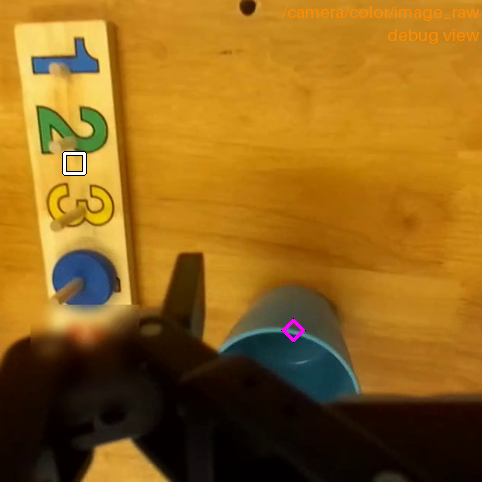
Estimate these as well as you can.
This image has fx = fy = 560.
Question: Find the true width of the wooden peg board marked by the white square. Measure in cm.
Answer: About 5.7 cm.

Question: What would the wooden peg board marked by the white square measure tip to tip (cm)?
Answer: About 16.7 cm.

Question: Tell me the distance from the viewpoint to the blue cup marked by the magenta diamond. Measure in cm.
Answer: About 26.3 cm.

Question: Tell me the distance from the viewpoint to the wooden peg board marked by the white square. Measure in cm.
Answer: About 32.9 cm.

